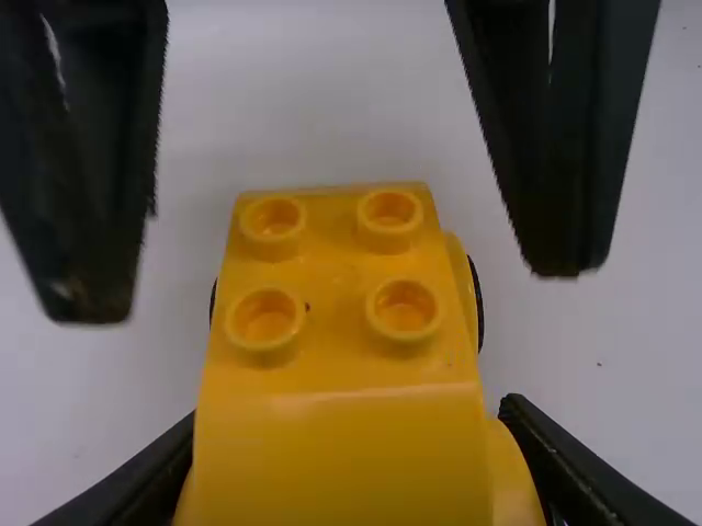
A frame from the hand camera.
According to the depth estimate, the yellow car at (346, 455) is 5 centimeters from the camera.
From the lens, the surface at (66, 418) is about 11 centimeters away.
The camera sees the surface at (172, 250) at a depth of 14 centimeters.
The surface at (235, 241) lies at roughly 7 centimeters from the camera.
